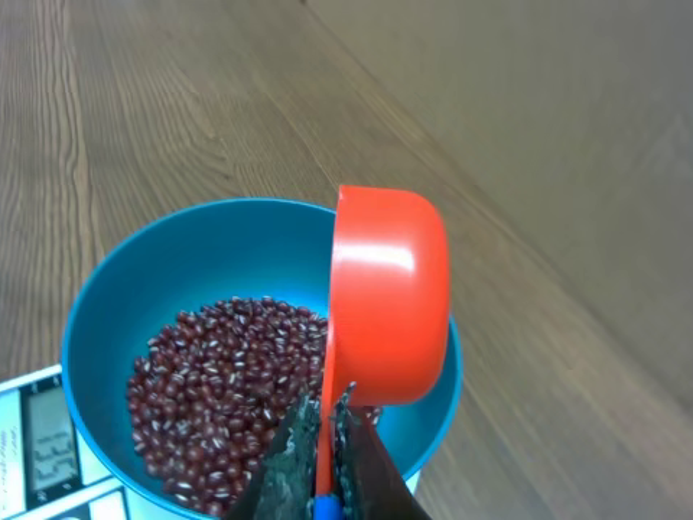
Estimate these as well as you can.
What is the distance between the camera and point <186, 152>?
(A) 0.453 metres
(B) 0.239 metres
(A) 0.453 metres
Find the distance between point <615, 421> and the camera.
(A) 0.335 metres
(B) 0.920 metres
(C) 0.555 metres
(A) 0.335 metres
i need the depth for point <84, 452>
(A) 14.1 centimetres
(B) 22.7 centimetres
(B) 22.7 centimetres
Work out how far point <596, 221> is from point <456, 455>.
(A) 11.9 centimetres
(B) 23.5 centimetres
(B) 23.5 centimetres
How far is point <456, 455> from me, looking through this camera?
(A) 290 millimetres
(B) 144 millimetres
(A) 290 millimetres
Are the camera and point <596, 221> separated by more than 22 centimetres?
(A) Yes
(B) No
(A) Yes
